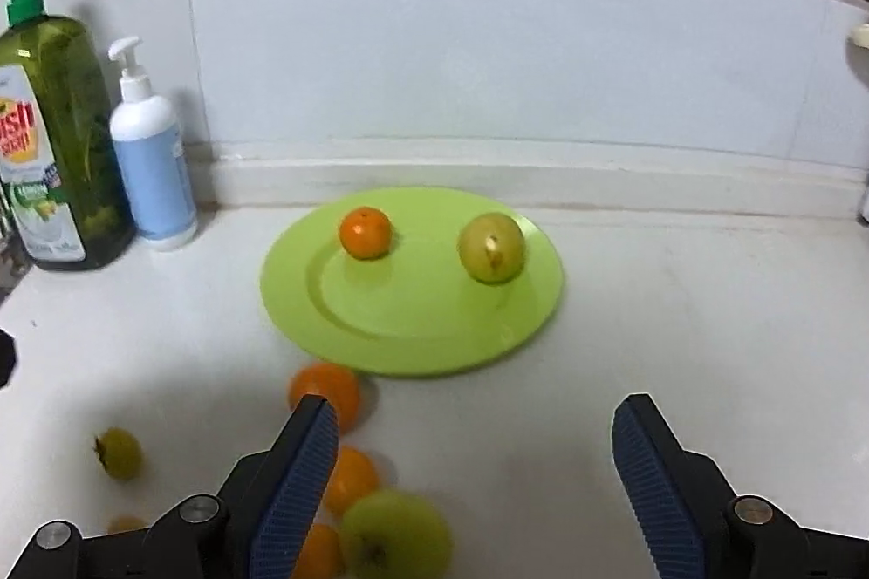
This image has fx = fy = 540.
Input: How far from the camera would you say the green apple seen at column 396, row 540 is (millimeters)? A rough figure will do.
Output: Approximately 196 millimetres.
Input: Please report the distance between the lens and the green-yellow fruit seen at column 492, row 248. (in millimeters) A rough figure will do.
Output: Maybe 372 millimetres.
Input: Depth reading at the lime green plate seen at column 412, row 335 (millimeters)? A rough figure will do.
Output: Its depth is about 352 millimetres.
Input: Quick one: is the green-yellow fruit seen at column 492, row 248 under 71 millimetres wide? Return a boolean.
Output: true
